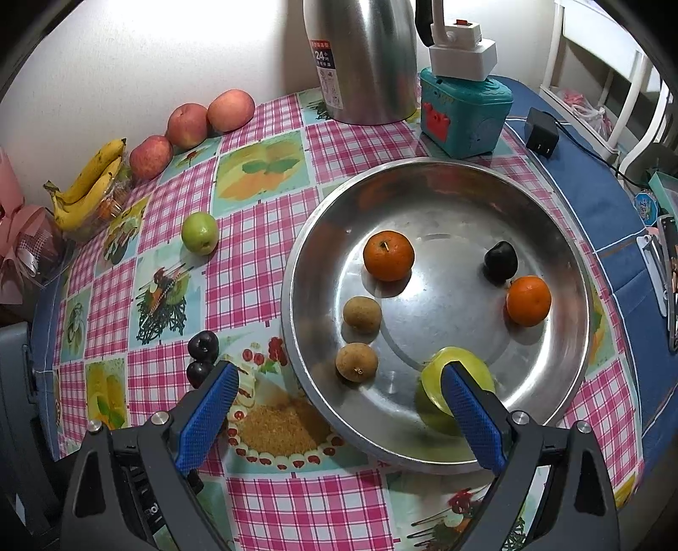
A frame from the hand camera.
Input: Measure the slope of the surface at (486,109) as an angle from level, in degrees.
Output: 86
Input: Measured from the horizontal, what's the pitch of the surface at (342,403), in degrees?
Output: 62
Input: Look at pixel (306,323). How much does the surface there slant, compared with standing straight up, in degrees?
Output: 34
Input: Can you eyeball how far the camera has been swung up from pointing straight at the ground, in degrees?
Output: 26
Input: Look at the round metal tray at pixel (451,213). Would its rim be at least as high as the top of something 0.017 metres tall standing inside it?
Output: yes
